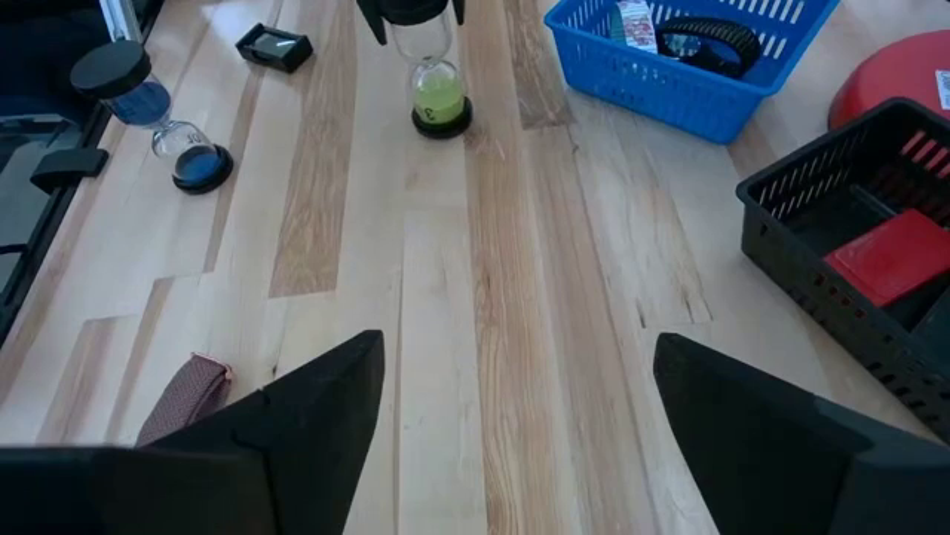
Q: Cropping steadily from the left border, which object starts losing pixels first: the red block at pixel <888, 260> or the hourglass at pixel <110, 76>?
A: the hourglass
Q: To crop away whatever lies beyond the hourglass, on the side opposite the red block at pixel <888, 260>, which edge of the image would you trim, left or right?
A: left
